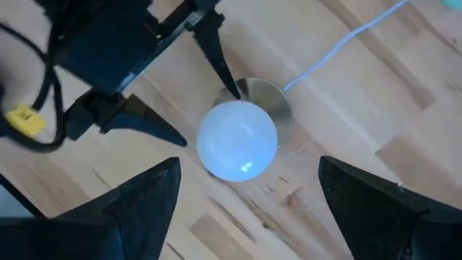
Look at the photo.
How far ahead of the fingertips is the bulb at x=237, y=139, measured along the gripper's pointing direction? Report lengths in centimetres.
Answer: 6cm.
